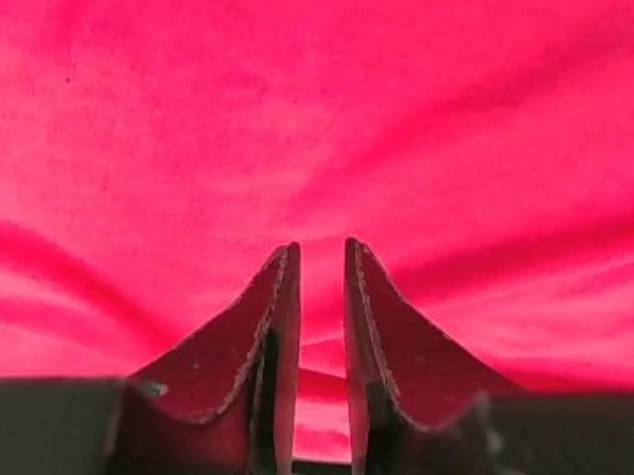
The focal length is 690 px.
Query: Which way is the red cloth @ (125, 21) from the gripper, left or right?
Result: In this image, the red cloth @ (125, 21) sits on the gripper's left.
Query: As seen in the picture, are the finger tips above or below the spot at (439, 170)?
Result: The finger tips appear below the spot at (439, 170) in the picture.
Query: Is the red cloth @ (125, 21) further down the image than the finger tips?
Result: No.
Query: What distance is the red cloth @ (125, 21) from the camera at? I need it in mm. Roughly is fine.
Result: The z-distance from the camera to the red cloth @ (125, 21) is 184 millimeters.
